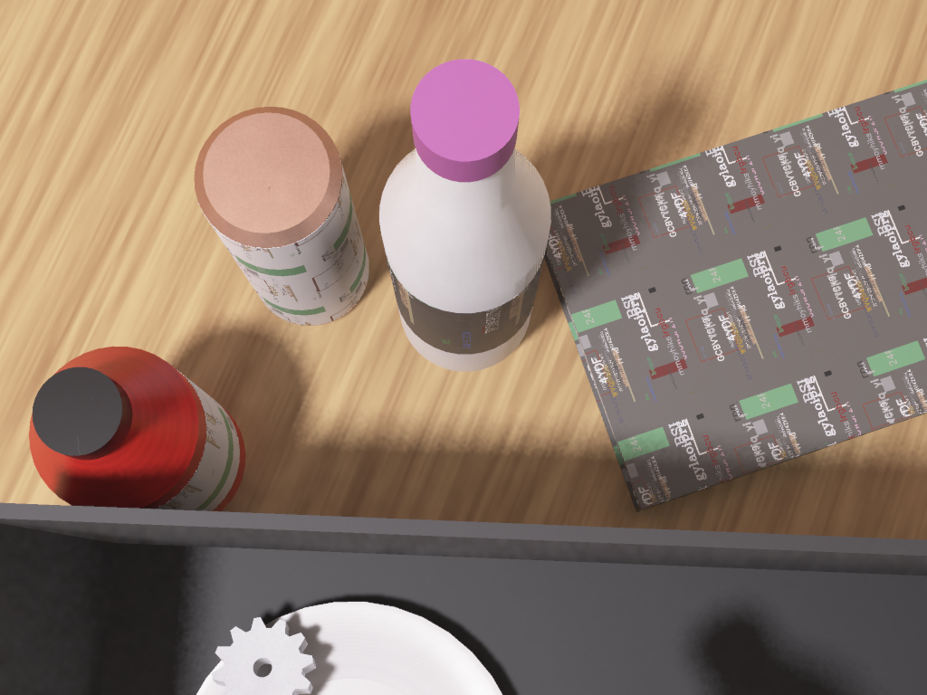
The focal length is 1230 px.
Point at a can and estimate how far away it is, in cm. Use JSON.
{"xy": [284, 213], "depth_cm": 43.4}
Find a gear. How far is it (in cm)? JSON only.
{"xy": [262, 653], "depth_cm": 50.0}
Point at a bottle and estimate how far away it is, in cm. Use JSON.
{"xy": [134, 435], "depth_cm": 42.8}
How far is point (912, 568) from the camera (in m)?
0.47
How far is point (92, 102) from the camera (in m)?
0.58
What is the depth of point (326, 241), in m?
0.46
